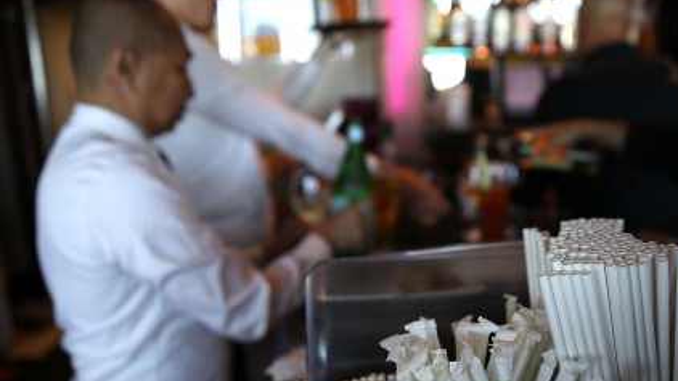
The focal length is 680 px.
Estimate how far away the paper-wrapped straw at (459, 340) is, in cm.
59.8
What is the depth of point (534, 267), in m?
0.703
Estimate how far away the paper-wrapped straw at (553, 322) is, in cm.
57.3
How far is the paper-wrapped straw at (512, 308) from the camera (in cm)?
71.8
